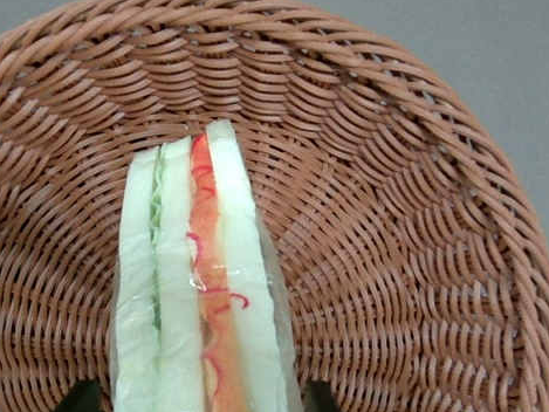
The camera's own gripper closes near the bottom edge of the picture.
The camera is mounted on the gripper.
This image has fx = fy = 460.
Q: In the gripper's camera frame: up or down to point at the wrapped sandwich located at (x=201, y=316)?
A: Up
